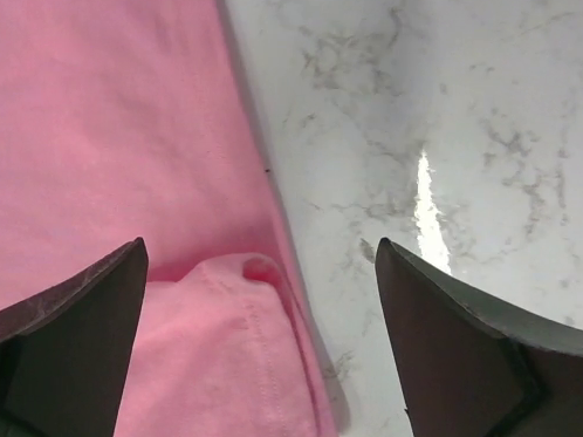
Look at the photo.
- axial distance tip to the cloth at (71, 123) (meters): 0.079
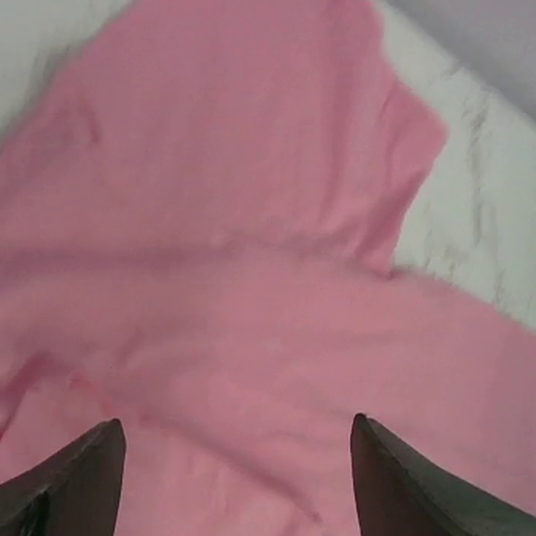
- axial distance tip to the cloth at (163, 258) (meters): 0.138
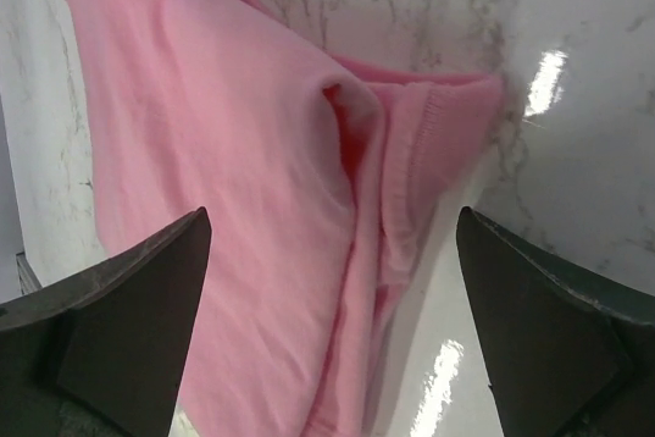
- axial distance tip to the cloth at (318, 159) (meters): 0.014
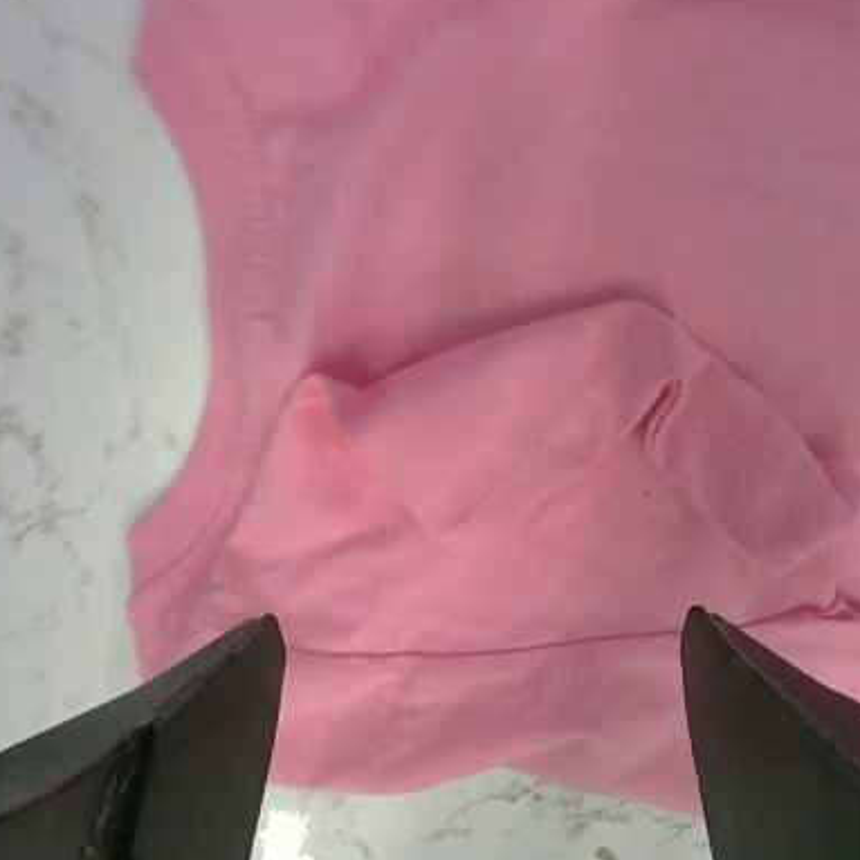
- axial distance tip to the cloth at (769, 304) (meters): 0.138
